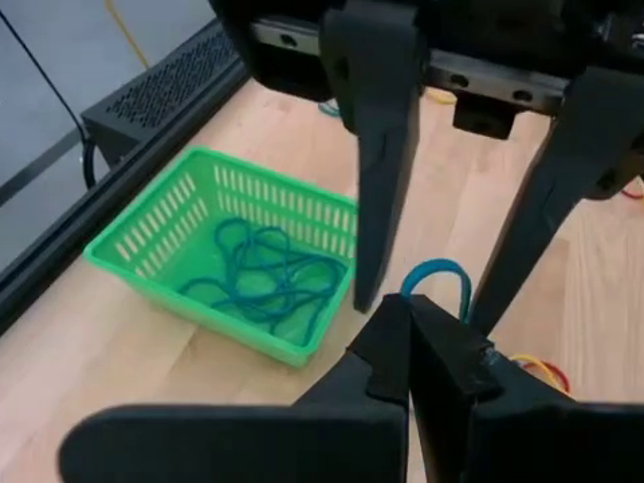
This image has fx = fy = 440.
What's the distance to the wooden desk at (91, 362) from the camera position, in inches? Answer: 11.3in
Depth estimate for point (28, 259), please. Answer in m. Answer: 0.318m
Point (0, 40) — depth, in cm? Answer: 216.0cm
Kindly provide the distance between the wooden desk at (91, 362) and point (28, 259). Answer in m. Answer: 0.091m
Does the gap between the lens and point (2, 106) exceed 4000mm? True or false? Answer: False
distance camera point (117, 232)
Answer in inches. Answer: 11.2in
